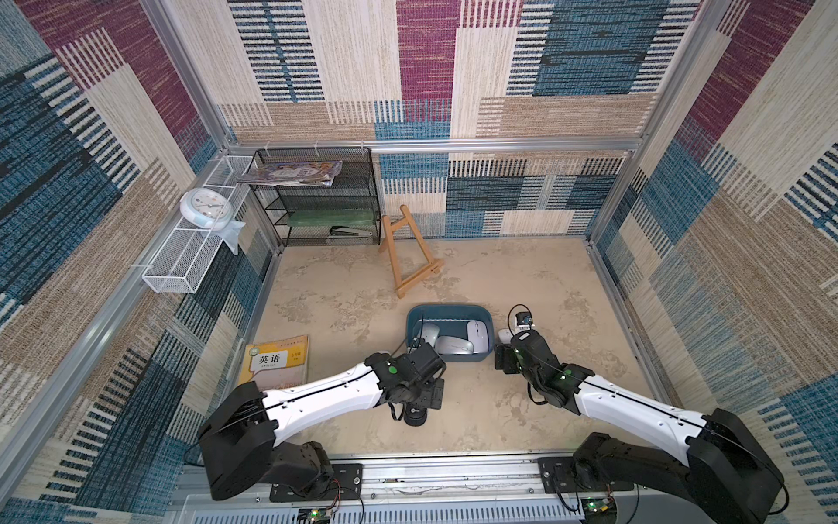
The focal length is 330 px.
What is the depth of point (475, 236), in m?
1.264
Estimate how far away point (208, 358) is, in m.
0.842
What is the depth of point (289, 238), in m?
1.131
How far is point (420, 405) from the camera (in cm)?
72.0
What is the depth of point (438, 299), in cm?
106.5
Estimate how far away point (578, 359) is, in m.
0.936
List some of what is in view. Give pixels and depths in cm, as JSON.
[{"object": "white mouse flat", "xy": [477, 330], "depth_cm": 96.1}, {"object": "black stapler", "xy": [335, 230], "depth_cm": 110.7}, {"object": "magazine on rack", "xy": [316, 173], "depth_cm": 88.8}, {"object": "black wire shelf rack", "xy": [341, 211], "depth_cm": 112.1}, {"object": "wooden easel stand", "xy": [434, 266], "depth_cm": 108.8}, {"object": "white wire basket", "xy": [180, 266], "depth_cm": 71.1}]
